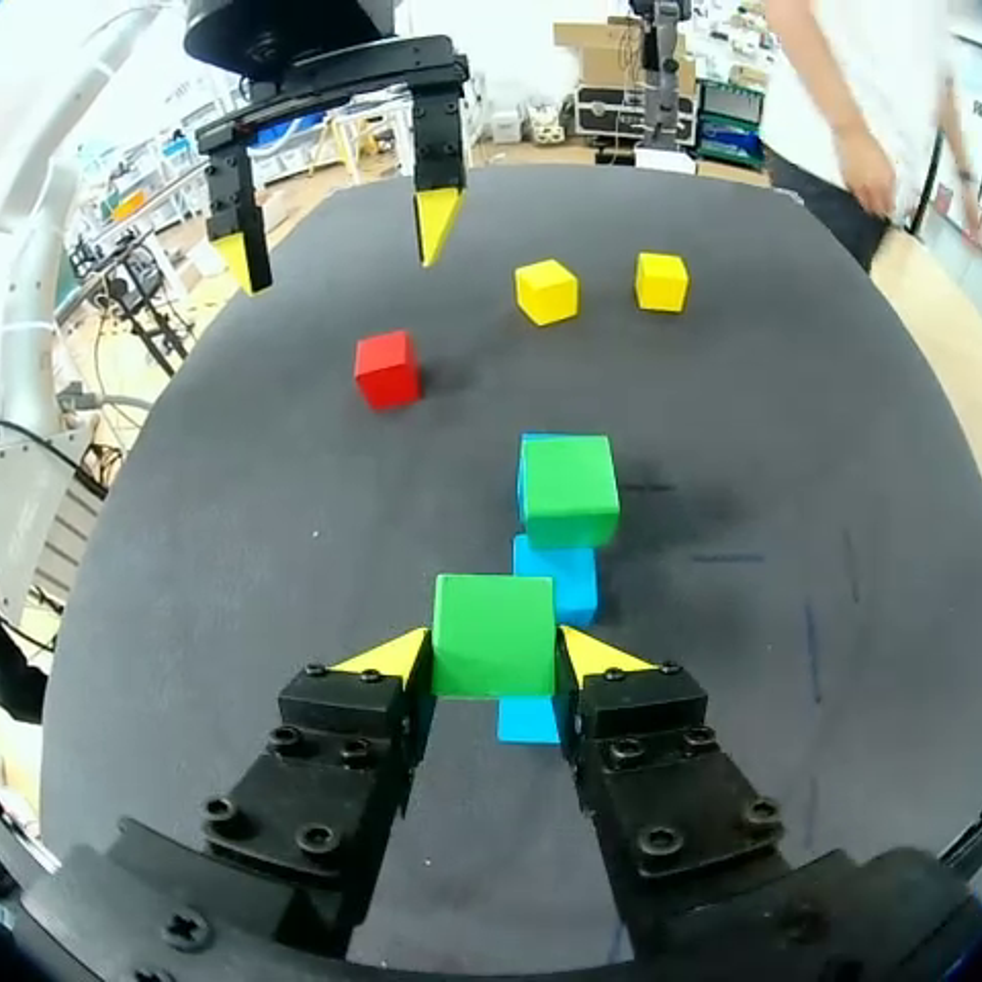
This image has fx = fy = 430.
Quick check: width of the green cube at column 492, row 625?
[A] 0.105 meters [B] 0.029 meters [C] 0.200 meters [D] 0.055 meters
[B] 0.029 meters
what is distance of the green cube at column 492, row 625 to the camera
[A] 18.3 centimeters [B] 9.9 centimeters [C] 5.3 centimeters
[B] 9.9 centimeters
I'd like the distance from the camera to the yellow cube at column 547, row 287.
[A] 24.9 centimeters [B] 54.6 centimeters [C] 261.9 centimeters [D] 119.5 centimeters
[A] 24.9 centimeters
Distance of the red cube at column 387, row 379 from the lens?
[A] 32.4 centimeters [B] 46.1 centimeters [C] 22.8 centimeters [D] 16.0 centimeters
[C] 22.8 centimeters
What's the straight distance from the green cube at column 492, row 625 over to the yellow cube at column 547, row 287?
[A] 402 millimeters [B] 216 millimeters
[B] 216 millimeters
